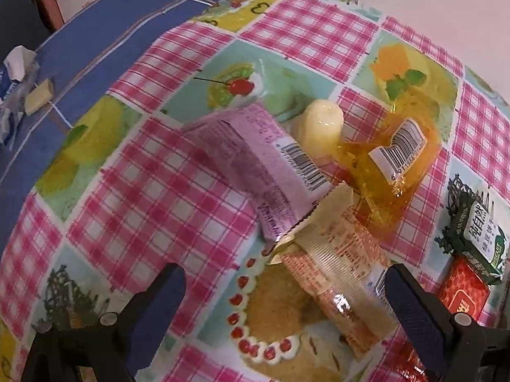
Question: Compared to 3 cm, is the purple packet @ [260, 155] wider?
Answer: yes

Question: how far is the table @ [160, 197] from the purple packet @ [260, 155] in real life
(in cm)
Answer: My estimate is 7.8 cm.

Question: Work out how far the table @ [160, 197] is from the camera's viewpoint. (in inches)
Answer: Maybe 6.4 in.

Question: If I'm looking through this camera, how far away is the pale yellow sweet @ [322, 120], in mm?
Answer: Maybe 160 mm.

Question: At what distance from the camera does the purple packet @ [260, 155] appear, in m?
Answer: Roughly 0.141 m.

